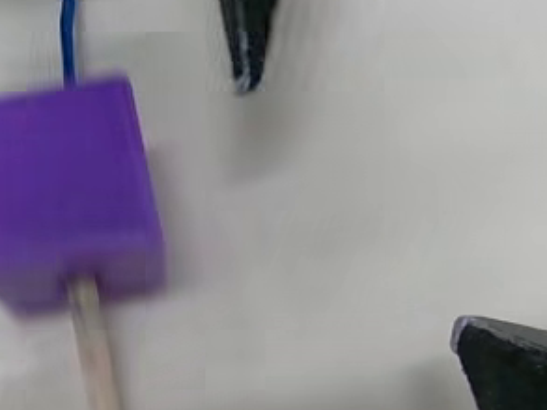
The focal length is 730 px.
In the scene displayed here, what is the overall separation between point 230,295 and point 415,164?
4.3 cm

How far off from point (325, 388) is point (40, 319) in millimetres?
51

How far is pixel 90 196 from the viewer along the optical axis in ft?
0.344

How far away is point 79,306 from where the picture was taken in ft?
0.388

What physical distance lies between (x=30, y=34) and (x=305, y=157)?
0.198 ft

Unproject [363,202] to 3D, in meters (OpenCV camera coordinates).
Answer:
(0.016, 0.000, 0.139)

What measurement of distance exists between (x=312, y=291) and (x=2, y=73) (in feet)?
0.243

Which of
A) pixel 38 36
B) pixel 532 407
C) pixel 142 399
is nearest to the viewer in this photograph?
pixel 532 407

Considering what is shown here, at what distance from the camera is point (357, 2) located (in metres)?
0.156

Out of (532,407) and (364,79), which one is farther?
(364,79)

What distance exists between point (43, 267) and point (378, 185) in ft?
0.214

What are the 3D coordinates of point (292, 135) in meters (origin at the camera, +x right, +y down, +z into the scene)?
(0.003, -0.013, 0.143)

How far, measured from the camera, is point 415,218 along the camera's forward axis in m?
0.139

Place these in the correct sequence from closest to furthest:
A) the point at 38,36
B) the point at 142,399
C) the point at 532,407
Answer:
the point at 532,407
the point at 142,399
the point at 38,36

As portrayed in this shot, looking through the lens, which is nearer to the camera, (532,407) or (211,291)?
(532,407)

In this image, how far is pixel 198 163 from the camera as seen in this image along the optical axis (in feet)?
0.454

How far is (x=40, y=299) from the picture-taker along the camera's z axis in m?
0.116

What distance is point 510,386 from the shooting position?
3.65 inches

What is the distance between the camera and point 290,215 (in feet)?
0.448

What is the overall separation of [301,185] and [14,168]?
0.055 meters

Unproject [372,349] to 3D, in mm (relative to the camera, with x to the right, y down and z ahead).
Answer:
(17, 25, 128)

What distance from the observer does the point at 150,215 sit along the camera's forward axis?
106 mm

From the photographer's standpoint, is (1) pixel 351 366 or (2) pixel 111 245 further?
(1) pixel 351 366
